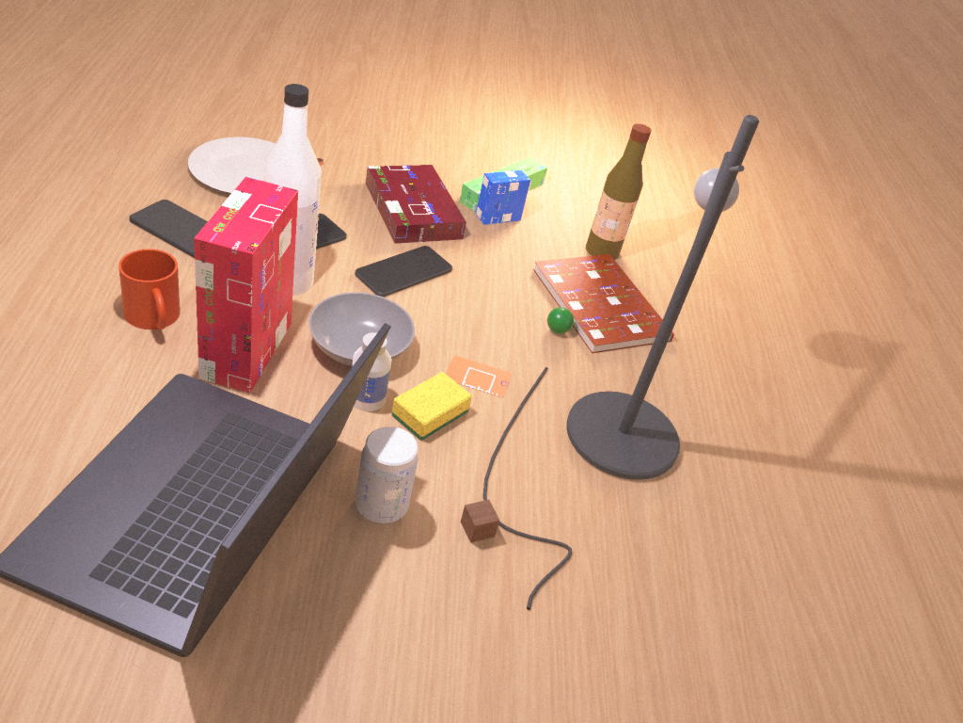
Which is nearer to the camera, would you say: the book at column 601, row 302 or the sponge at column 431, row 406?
the sponge
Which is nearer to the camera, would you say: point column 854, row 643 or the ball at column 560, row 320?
point column 854, row 643
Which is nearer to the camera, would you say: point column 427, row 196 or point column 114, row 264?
point column 114, row 264
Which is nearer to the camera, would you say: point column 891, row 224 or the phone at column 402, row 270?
the phone at column 402, row 270
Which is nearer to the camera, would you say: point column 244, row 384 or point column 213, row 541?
point column 213, row 541
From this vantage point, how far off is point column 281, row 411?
about 3.7 feet
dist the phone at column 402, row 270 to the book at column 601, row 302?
about 1.0 feet
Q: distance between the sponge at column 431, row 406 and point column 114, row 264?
about 1.7 feet
